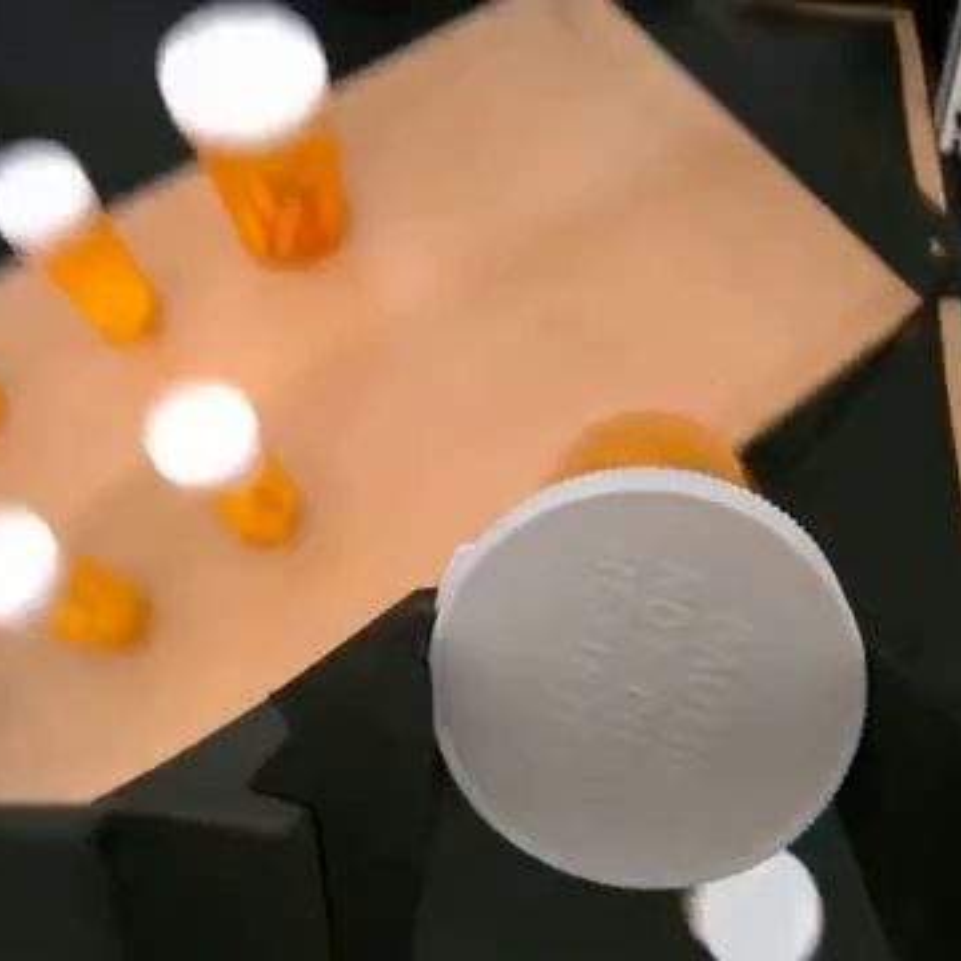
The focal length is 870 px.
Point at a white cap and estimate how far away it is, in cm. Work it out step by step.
Pixel: (650, 666)
Endpoints: (648, 471), (648, 887)
Size in the image = 887 - 471 = 416 px
Physical size ≈ 4.4 cm
Depth = focal length * physical size / size in the image = 870 * 4.4 / 416 = 9.2 cm
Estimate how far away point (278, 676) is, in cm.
24.7
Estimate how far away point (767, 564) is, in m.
0.084
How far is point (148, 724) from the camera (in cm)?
24.0
